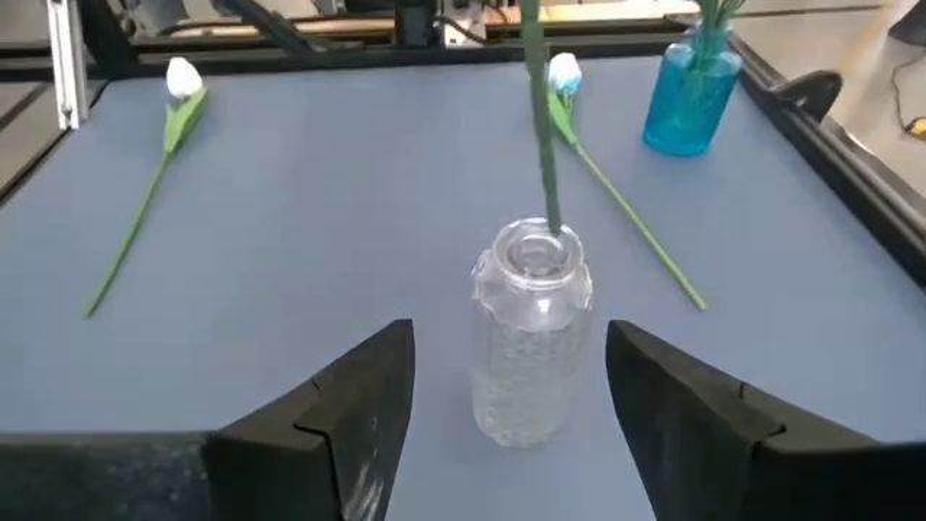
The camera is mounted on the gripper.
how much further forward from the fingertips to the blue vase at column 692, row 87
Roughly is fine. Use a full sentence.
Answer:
The forward distance from the fingertips along the gripper's pointing direction to the blue vase at column 692, row 87 is 33 centimetres.
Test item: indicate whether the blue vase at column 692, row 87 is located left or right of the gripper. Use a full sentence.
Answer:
With the gripper as reference, the blue vase at column 692, row 87 sits to the right.
